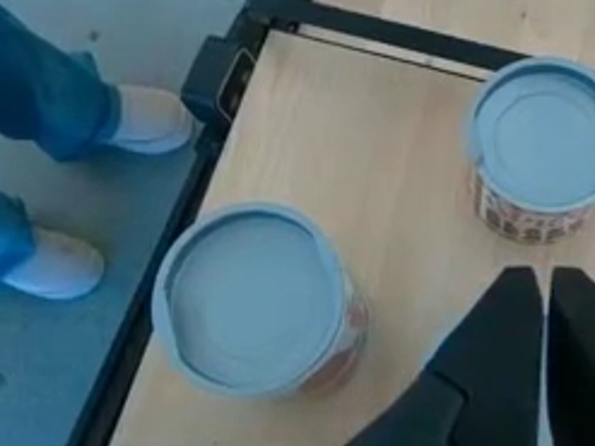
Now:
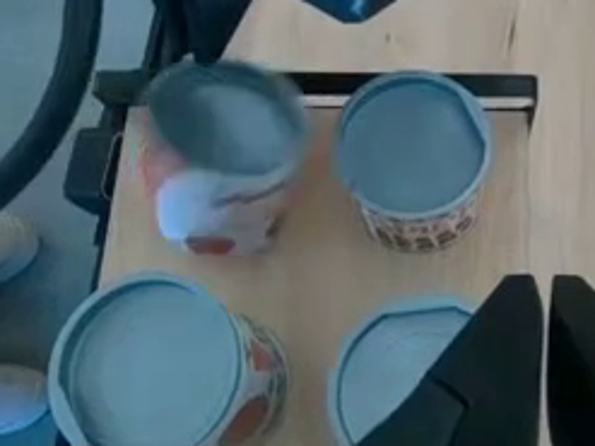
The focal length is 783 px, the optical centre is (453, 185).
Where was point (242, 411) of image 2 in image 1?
[329, 361]
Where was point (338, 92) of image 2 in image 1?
[477, 64]
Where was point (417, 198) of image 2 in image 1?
[541, 191]
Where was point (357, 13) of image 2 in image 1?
moved
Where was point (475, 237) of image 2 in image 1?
[583, 240]
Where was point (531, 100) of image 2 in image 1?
out of view
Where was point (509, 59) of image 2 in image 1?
out of view
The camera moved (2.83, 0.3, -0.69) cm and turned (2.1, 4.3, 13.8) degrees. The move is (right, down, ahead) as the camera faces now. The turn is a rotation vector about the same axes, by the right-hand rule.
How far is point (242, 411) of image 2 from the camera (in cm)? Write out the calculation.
In image 1: (329, 361)
Lens distortion: small
With the camera's turn undone = (329, 361) rotated by (-2.1, -4.3, -13.8) degrees = (317, 426)
Shift in x = 317 - 242 = 75 px
Pixels from centre = 317 - 453 = -136 px
Depth = (focal length * move right - pixels from centre * move ahead) / shift = (783 * 2.83 - (-136) * (-0.69)) / 75 = (2215.89 - 93.84) / 75 = 2122.05 / 75 = 28.3 cm
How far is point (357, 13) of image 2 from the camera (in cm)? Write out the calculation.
In image 1: it moved, so can't triangulate
Depth by eye ≈ 22.3 cm
